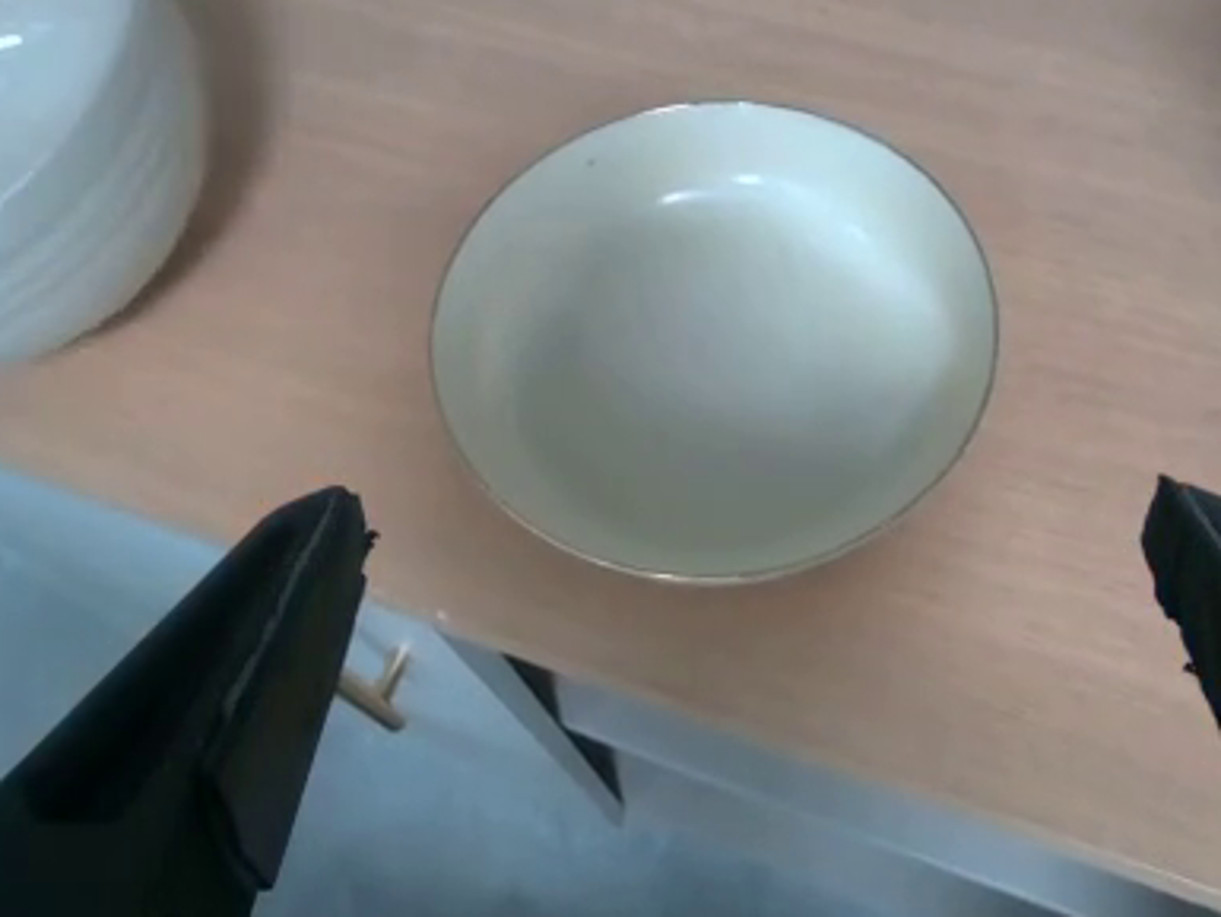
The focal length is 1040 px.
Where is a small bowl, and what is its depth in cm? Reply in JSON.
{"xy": [715, 334], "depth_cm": 29.8}
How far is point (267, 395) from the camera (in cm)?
31.9
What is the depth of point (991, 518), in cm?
26.9
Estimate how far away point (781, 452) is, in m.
0.282
